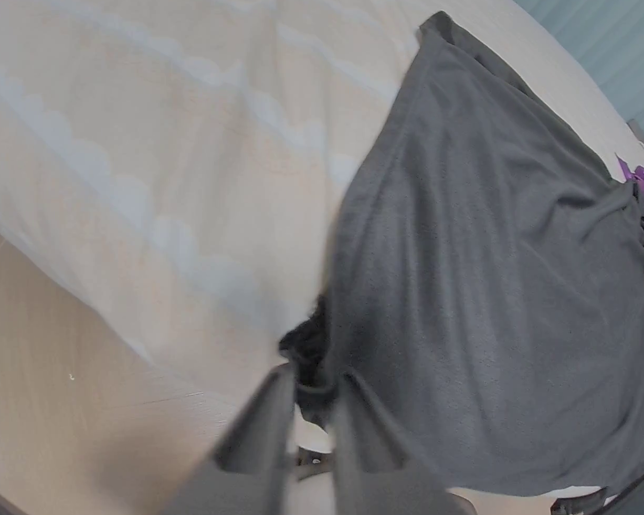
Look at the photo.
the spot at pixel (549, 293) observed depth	5.8in.
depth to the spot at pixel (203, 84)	4.4in.
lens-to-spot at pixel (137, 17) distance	4.2in.
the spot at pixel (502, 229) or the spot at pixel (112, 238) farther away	The spot at pixel (502, 229).
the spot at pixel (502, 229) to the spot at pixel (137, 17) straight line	10.3in.
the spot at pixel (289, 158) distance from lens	4.6in.
